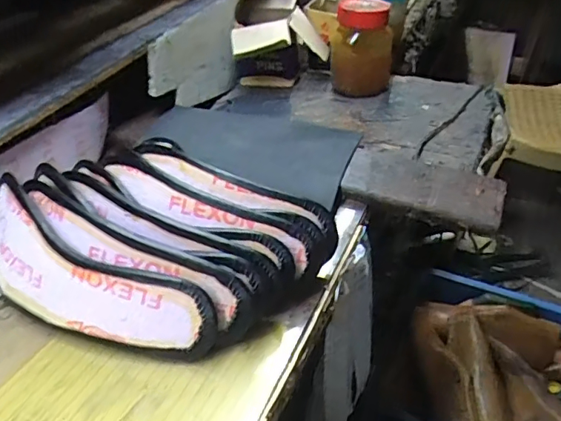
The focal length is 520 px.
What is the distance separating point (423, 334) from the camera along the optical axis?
948mm

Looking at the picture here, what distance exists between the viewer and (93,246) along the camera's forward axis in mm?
366

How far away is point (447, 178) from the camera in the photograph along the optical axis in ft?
1.75

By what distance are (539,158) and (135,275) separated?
115.0 cm

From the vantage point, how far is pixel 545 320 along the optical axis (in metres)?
1.02

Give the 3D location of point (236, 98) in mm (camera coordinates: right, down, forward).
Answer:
(-61, -159, 733)

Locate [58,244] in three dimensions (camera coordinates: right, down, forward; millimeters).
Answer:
(-155, 24, 367)

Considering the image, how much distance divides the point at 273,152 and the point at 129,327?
28.5 centimetres

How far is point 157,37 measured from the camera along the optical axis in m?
0.60

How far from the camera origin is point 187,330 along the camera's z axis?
1.158 feet

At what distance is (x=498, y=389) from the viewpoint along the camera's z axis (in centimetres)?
85.4

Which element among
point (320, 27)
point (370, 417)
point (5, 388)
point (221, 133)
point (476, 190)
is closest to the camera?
point (5, 388)

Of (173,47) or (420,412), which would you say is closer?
(173,47)

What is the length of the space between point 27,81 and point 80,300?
0.27 m

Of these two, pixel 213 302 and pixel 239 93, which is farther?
pixel 239 93

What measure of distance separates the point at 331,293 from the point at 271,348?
0.236 feet

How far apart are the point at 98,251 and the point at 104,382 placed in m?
0.09

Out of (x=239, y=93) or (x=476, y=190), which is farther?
(x=239, y=93)

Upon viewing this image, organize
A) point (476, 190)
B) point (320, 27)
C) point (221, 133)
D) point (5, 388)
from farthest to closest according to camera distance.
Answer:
point (320, 27) → point (221, 133) → point (476, 190) → point (5, 388)

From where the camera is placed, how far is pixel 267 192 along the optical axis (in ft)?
1.36

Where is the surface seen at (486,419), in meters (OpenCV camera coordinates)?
(0.339, 0.343, 0.837)

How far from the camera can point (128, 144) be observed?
0.62m

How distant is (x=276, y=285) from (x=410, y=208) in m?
0.19
